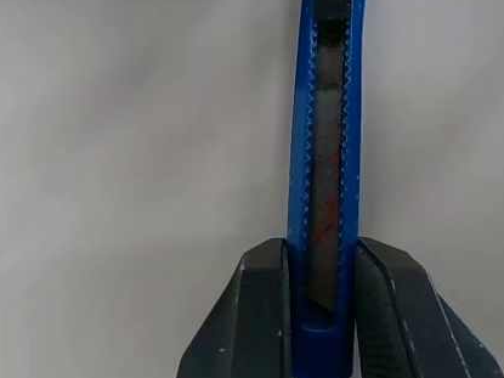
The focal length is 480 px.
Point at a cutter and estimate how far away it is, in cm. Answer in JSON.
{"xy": [323, 171], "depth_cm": 10.0}
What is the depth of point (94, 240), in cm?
11.3
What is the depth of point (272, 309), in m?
0.070
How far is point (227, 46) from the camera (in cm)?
11.8
